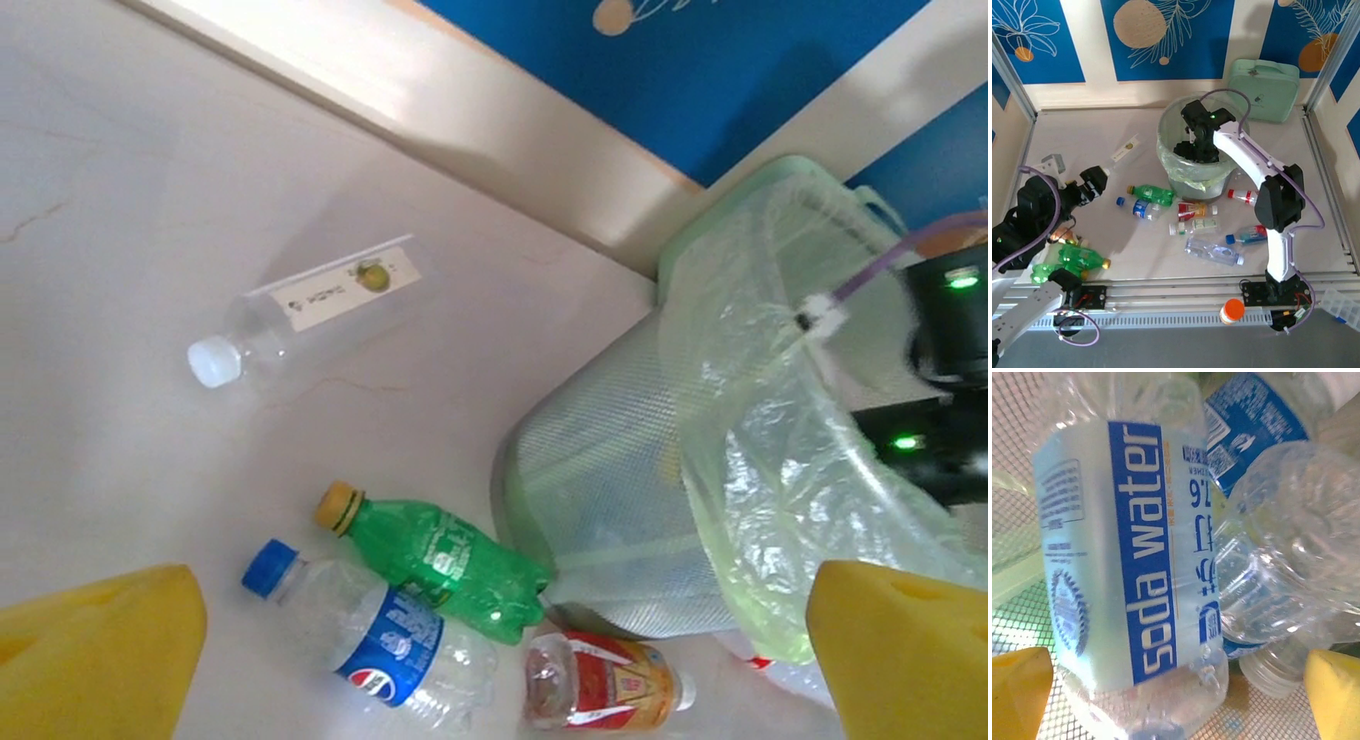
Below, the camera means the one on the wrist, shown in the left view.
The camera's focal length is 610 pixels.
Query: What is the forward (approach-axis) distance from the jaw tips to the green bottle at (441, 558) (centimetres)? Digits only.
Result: 21.5
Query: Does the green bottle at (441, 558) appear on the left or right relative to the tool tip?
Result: left
